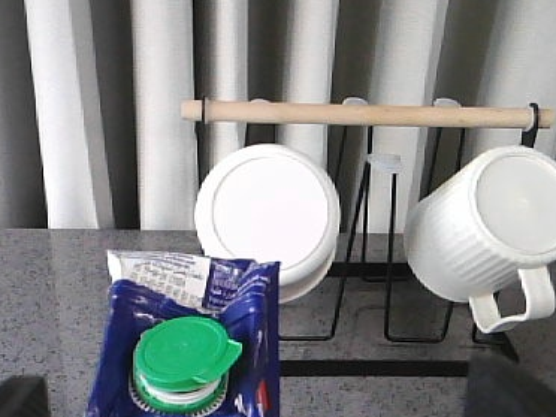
the spot at pixel (316, 295) distance from lens = 0.586 m
excess range of the spot at pixel (193, 165) relative to the spot at pixel (482, 190) = 0.210 m
the spot at pixel (307, 97) z-depth = 0.617 m
closest to lens, the spot at pixel (490, 410) or the spot at pixel (108, 21) = the spot at pixel (490, 410)
the spot at pixel (316, 295) distance from the spot at pixel (490, 410) = 0.490 m
camera depth of the spot at pixel (443, 85) = 0.648 m
